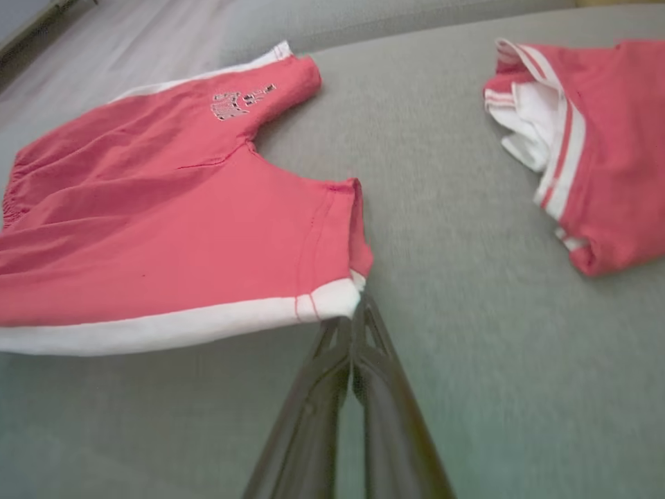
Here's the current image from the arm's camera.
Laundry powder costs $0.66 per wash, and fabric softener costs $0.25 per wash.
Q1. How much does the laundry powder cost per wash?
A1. The laundry powder costs $0.66 per wash.

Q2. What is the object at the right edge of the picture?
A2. It is a bunched-up piece of red clothing with white stripes.

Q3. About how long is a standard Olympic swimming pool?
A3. A standard Olympic swimming pool is 50 metres long.

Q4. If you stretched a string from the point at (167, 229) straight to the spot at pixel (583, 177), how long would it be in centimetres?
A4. 24.8

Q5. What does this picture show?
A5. A dark gripper is holding the edge of a red garment with white trim on a grey-green surface, with another red and white garment lying nearby.

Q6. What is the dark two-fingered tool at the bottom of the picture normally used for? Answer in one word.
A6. Gripping

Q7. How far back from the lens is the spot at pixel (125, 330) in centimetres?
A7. 16.7

